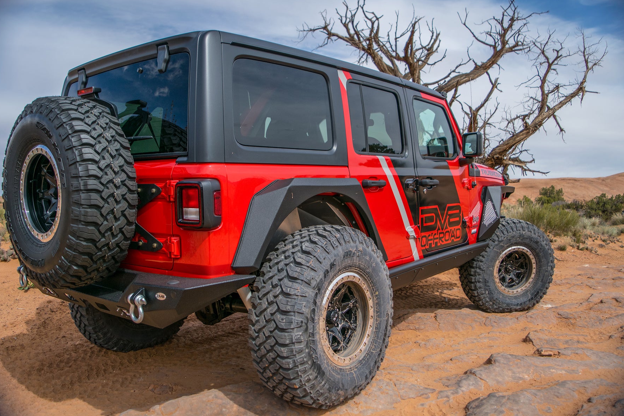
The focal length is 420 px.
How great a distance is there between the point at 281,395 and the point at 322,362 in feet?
1.00

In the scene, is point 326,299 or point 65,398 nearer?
point 326,299

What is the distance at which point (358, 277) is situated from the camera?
2.71 m

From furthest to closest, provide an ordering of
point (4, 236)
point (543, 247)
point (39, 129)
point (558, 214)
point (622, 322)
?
1. point (558, 214)
2. point (4, 236)
3. point (543, 247)
4. point (622, 322)
5. point (39, 129)

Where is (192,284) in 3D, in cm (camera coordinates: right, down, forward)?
(-62, 40, 215)

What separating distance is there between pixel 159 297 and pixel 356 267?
3.92ft

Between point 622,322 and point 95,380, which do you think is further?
point 622,322

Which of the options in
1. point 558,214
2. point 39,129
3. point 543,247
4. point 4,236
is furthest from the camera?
point 558,214

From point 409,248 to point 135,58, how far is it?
2.51m

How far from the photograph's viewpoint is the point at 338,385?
2.47 meters

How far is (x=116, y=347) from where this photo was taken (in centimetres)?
345

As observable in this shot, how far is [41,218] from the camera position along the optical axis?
2.51 metres

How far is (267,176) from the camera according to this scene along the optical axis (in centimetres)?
245

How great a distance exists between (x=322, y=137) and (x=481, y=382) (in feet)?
6.48

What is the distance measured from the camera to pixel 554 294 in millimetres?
5539

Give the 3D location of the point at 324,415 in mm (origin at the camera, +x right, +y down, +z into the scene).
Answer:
(76, 1242, 2506)

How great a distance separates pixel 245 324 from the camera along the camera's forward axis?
4.50 metres

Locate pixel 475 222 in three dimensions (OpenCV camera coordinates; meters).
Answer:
(1.72, 0.15, 4.38)

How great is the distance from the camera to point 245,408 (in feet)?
8.16

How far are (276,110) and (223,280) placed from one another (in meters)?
1.13

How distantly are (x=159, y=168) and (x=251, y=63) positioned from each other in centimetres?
84

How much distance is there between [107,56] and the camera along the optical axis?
9.47 ft

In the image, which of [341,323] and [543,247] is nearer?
[341,323]
